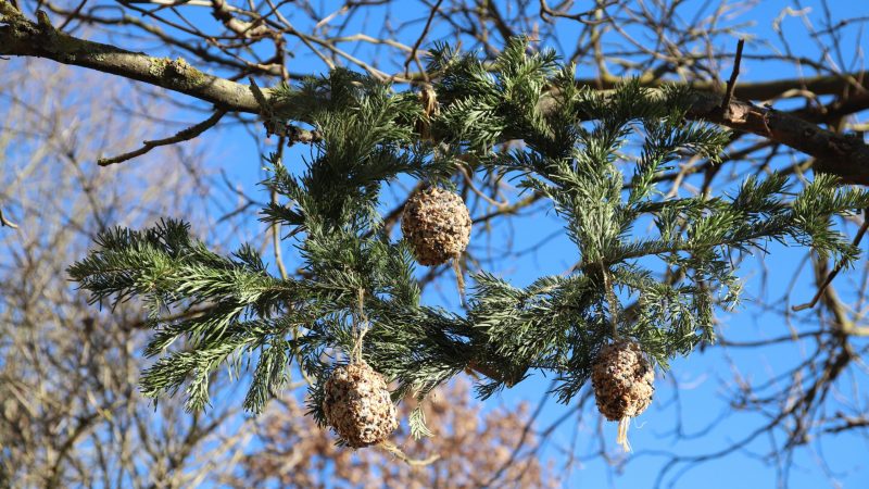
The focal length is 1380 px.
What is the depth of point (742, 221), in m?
1.206
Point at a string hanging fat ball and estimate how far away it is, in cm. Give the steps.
Location: (622, 384)
Edges: (621, 340), (626, 449)
Size in the image = sqrt((626 - 621)^2 + (449 - 340)^2) = 109 px
Actual size: about 8.9 cm
Depth = focal length * actual size / size in the image = 1380 * 8.9 / 109 = 112.7 cm
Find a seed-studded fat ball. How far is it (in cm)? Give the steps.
Location: (359, 405)
Edges: (342, 365), (376, 443)
Size in the image = sqrt((376 - 342)^2 + (443 - 365)^2) = 85 px
Actual size: about 6.9 cm
Depth = focal length * actual size / size in the image = 1380 * 6.9 / 85 = 112.0 cm
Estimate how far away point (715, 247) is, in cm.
118.5
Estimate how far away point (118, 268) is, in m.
1.157
